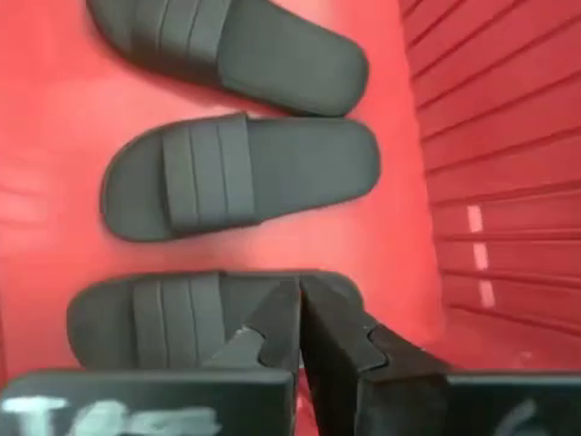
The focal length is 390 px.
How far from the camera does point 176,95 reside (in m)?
0.344

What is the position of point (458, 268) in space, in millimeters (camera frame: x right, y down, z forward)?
(153, 46, 371)

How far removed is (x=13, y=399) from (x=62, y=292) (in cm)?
31.8

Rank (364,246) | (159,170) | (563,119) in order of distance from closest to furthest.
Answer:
(563,119), (159,170), (364,246)

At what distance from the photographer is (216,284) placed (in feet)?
0.926

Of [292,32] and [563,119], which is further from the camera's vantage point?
[292,32]

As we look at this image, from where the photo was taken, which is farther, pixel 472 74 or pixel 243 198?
pixel 472 74

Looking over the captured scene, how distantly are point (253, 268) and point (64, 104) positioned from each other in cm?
21.3

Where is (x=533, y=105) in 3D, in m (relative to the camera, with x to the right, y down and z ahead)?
(0.165, -0.076, 0.280)

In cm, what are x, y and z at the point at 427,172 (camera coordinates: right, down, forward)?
(13.4, -4.4, 39.6)

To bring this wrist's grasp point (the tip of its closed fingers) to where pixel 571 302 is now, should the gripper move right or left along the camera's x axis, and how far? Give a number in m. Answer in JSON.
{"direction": "right", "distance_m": 0.183}

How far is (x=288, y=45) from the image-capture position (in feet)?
1.126

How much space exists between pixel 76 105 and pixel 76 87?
16 millimetres

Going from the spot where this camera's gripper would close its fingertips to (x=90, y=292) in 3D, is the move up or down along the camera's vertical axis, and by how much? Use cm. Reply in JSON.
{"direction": "down", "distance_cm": 3.9}

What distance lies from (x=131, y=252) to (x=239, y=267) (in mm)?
93

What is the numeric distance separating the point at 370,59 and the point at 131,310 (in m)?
0.321

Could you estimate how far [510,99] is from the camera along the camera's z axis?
11.68 inches

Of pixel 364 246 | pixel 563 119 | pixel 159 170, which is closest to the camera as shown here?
pixel 563 119

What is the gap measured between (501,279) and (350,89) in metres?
0.201

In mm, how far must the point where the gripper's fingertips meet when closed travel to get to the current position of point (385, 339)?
42

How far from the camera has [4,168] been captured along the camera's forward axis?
0.982 ft

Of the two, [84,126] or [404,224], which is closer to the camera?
[84,126]

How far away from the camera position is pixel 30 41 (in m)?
0.312

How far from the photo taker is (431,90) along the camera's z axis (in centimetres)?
37.6

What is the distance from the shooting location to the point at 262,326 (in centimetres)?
7.2

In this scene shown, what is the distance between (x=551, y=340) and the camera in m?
0.288

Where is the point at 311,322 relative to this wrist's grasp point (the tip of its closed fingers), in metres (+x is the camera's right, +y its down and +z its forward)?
(0.002, 0.003, -0.024)
